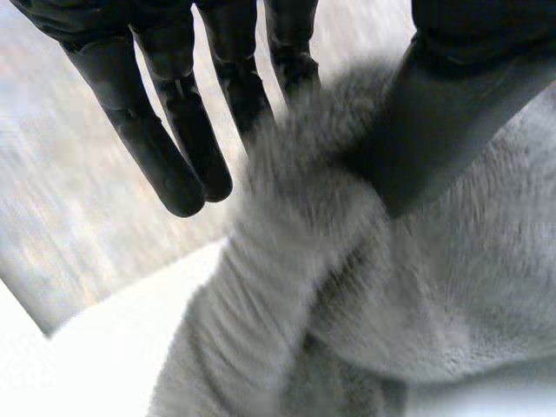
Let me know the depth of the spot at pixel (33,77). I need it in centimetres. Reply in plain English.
In this image, the depth of the spot at pixel (33,77) is roughly 51.4 centimetres.

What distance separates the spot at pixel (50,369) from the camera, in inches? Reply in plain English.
The range from the camera to the spot at pixel (50,369) is 17.8 inches.

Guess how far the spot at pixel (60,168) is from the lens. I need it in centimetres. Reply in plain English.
The spot at pixel (60,168) appears at a camera distance of 54.6 centimetres.

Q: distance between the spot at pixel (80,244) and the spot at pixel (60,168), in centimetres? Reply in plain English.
The vector from the spot at pixel (80,244) to the spot at pixel (60,168) has a length of 13.0 centimetres.

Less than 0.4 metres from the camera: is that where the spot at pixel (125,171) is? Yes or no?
No

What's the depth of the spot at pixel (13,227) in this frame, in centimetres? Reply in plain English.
The estimated depth of the spot at pixel (13,227) from the camera is 54.3 centimetres.

